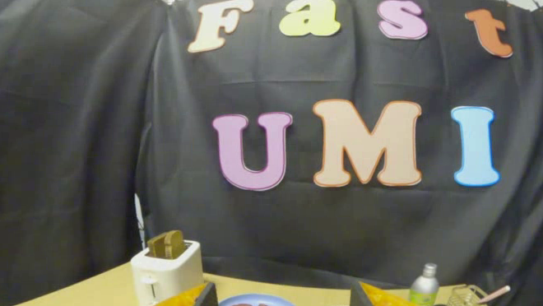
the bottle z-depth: 39.2 cm
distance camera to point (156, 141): 108.1 cm
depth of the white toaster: 49.2 cm
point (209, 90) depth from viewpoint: 103.7 cm
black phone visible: no
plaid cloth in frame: no
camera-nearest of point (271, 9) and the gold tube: no gold tube in this image
